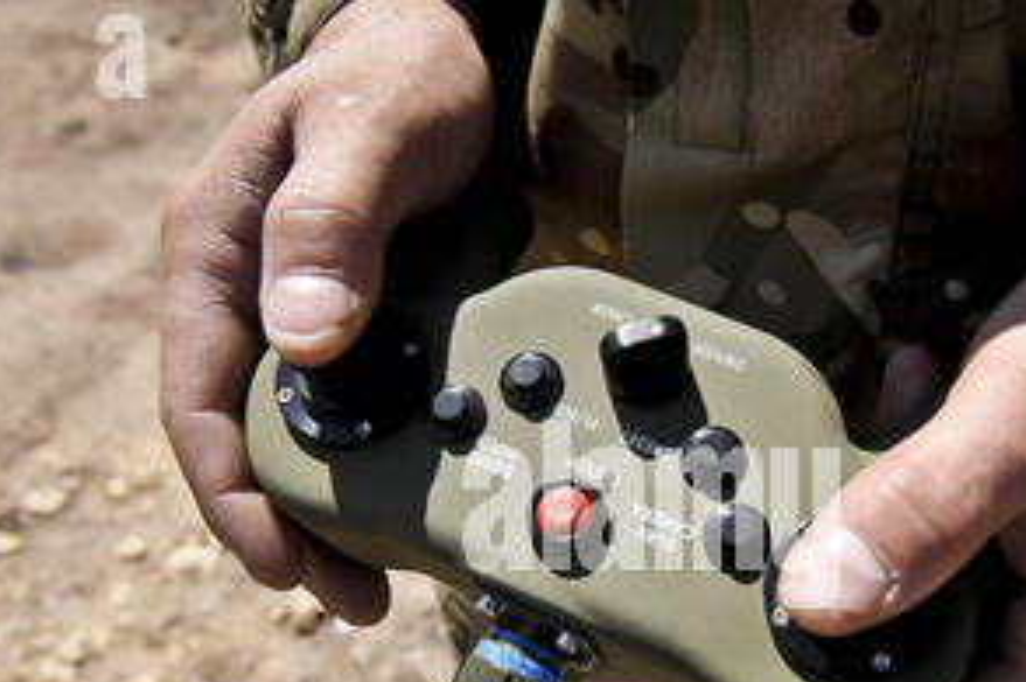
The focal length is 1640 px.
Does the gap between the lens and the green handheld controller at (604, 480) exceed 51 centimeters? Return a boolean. False
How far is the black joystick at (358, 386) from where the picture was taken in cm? 33.5
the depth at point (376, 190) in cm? 34.8
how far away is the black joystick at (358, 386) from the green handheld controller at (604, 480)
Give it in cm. 5.4
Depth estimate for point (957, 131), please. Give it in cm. 36.5
